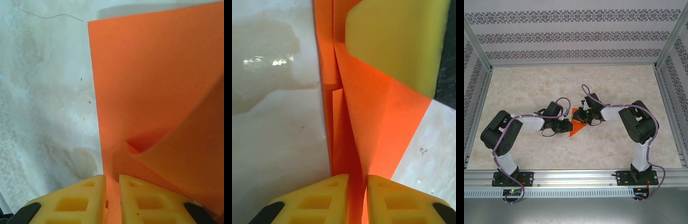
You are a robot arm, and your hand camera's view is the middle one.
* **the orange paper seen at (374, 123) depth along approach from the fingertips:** 2 centimeters
